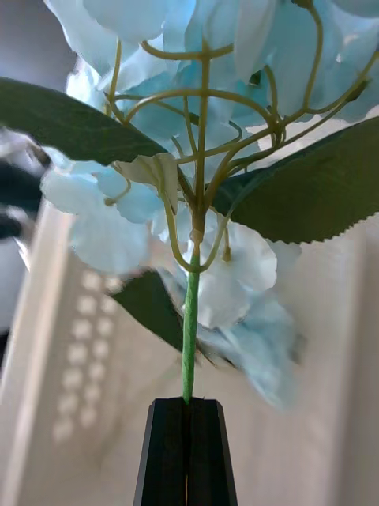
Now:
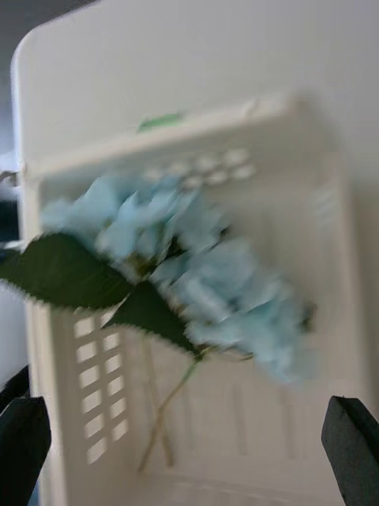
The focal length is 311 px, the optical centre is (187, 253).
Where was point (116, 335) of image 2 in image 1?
[110, 322]
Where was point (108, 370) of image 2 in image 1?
[94, 352]
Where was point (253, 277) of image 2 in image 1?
[261, 298]
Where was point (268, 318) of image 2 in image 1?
[266, 338]
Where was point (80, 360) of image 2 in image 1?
[74, 333]
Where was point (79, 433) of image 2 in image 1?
[52, 403]
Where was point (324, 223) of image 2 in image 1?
[332, 270]
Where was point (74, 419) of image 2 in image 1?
[53, 388]
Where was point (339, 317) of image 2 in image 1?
[325, 358]
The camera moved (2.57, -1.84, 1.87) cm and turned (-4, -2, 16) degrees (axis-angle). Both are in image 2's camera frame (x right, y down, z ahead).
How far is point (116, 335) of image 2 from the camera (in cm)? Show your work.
Same point in image 1: (110, 322)
Lens distortion: small
Without the rotation = (110, 322) rotated by (4, 2, -16) degrees = (141, 316)
Parallax in x = 141 - 116 = 25 px
Pixels from centre = 141 - 187 = -46 px
Depth = (focal length * move right - pixels from centre * move ahead) / parallax = (311 * 2.57 - (-46) * 1.87) / 25 = (799.27 - (-86.02)) / 25 = 885.29 / 25 = 35.4 cm
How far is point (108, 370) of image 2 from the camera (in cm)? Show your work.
Same point in image 1: (94, 352)
Lens distortion: small
Without the rotation = (94, 352) rotated by (4, 2, -16) degrees = (134, 348)
Parallax in x = 134 - 108 = 26 px
Pixels from centre = 134 - 187 = -53 px
Depth = (focal length * move right - pixels from centre * move ahead) / parallax = (311 * 2.57 - (-53) * 1.87) / 26 = (799.27 - (-99.11)) / 26 = 898.38 / 26 = 34.6 cm
